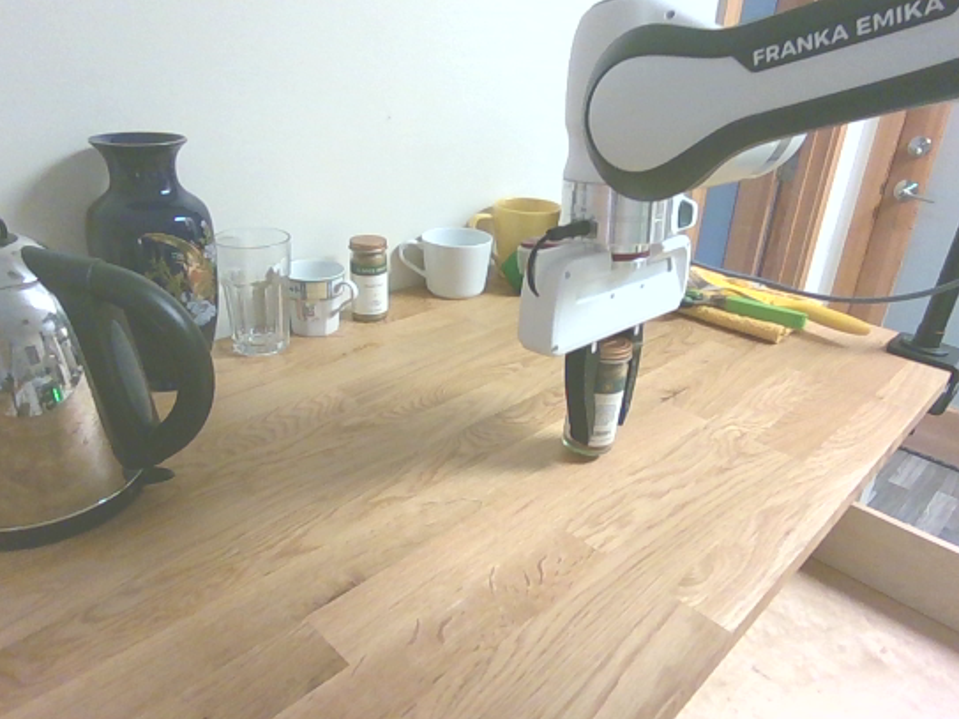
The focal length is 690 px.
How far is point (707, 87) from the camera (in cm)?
36.8
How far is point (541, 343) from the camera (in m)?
0.525
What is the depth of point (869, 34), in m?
0.322
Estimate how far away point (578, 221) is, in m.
0.537
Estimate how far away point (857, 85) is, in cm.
33.0
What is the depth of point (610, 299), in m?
0.560
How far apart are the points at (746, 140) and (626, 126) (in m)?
0.066
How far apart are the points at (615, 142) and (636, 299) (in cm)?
20.9
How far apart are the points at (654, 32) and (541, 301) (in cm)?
19.8
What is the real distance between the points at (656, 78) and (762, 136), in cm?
6.6
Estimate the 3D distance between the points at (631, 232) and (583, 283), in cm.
5.3
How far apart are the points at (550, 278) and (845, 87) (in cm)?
22.6
